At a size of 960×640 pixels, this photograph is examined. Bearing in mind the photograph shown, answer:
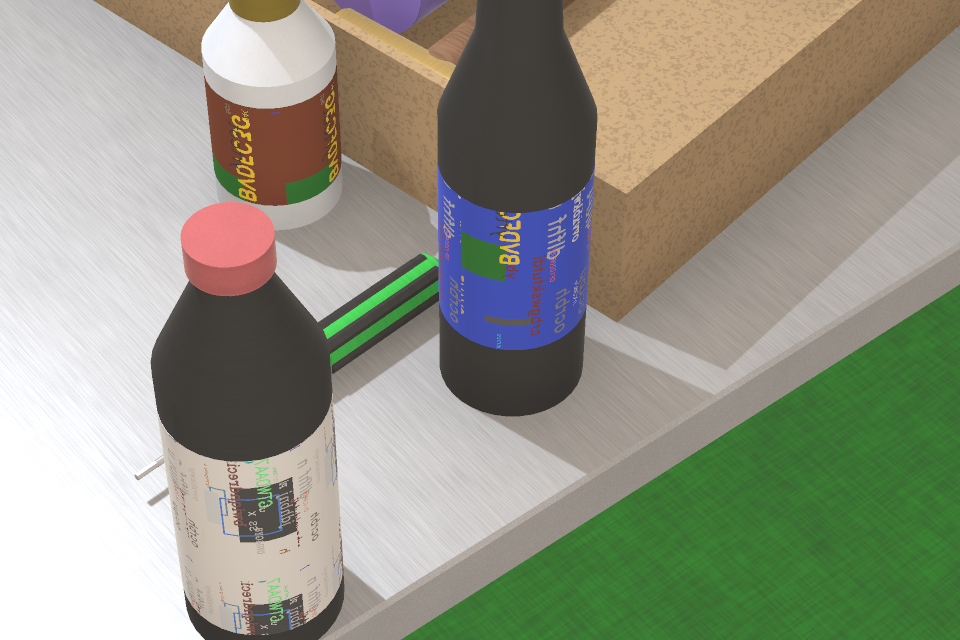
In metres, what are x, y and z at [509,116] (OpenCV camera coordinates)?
(0.011, -0.073, 0.809)

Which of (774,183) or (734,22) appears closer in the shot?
(774,183)

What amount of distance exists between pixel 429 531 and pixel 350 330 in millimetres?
97

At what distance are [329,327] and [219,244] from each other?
0.211 metres

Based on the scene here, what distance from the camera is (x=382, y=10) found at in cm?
106.8

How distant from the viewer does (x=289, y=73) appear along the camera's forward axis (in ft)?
3.061

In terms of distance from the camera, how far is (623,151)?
1025 mm

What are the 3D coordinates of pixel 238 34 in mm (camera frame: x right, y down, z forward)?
(-100, -118, 930)

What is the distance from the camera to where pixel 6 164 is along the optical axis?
102.1 cm

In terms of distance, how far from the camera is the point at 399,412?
919mm

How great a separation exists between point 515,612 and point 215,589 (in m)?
1.056

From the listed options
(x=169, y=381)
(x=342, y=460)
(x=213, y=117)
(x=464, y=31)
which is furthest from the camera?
(x=464, y=31)

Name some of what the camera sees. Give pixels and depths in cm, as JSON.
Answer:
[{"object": "screwdriver", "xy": [373, 315], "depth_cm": 92.9}]

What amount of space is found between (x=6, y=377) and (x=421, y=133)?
205mm

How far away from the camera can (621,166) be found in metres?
1.018

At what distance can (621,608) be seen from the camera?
185.1cm

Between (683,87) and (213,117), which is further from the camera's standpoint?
(683,87)

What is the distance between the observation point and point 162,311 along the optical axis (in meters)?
0.958
